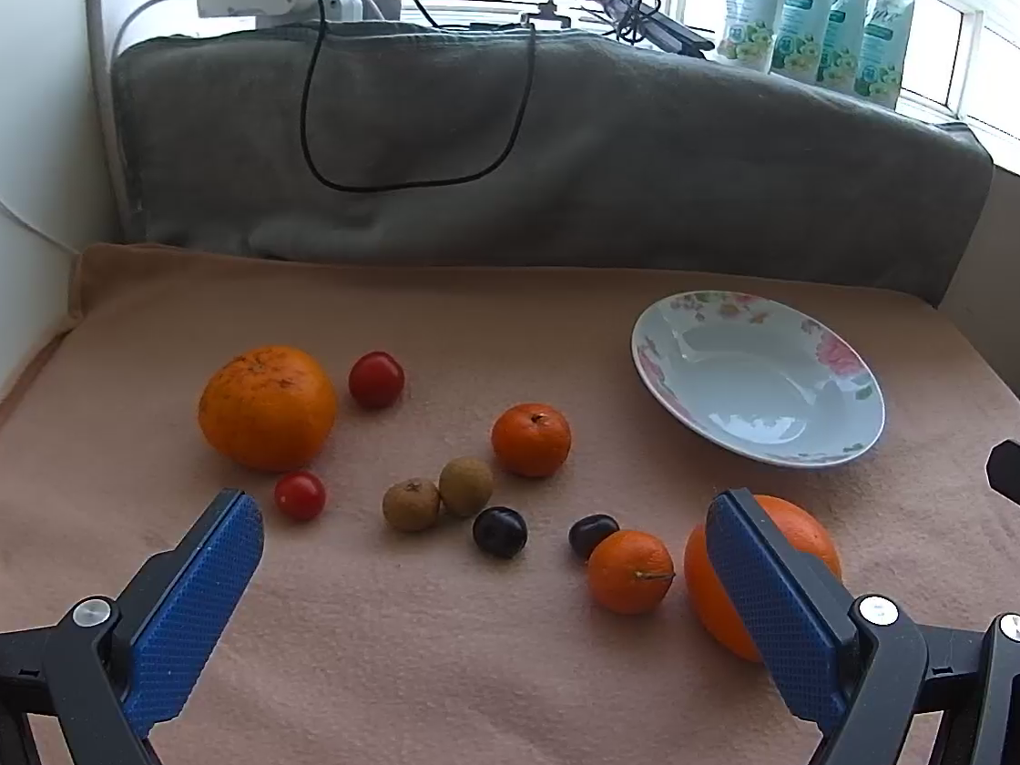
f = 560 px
* **farthest of the floral plate and the big orange seen at (270, 405):** floral plate
* **the cherry tomato seen at (376, 381) depth (from camera) (mm):** 317
* **width of the cherry tomato seen at (376, 381) (mm):** 32
